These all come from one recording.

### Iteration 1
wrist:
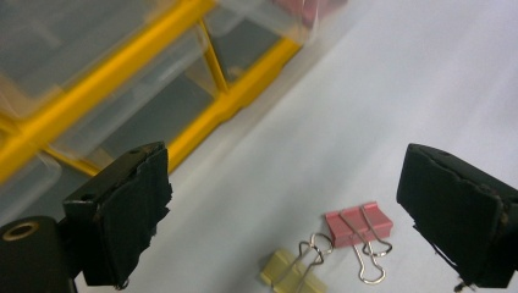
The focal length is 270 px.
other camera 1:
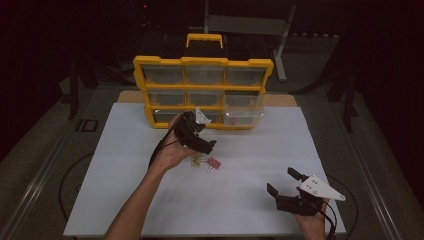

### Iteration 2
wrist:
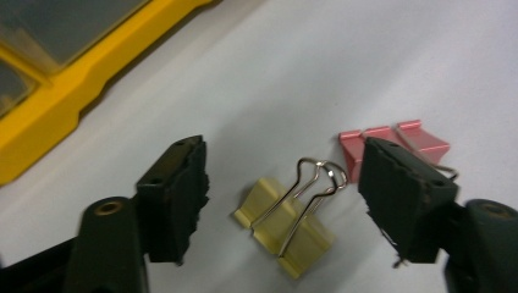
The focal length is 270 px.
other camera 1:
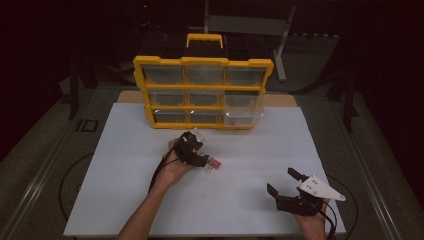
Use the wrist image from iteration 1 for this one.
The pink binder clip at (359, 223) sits 19 cm from the camera.
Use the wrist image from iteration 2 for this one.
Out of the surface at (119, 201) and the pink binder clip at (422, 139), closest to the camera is the surface at (119, 201).
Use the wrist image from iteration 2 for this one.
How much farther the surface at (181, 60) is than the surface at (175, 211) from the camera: 10 cm.
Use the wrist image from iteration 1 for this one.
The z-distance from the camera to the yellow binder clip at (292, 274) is 18 cm.
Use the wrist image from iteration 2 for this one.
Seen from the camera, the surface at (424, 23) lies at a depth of 16 cm.
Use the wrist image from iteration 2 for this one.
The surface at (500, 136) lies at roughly 14 cm from the camera.
